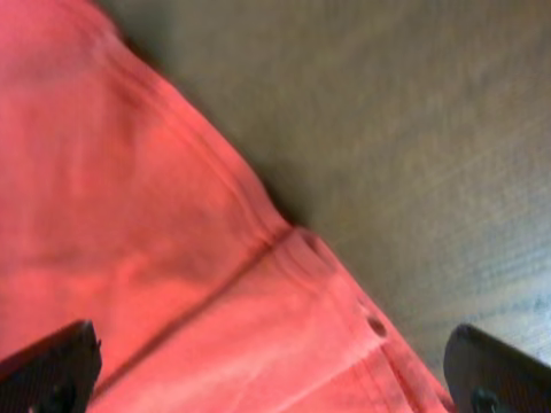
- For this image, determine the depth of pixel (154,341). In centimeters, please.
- 20 cm from the camera.
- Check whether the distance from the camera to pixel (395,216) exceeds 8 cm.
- Yep
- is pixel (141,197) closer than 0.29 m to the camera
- Yep
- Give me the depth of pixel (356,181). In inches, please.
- Estimated at 7 in.
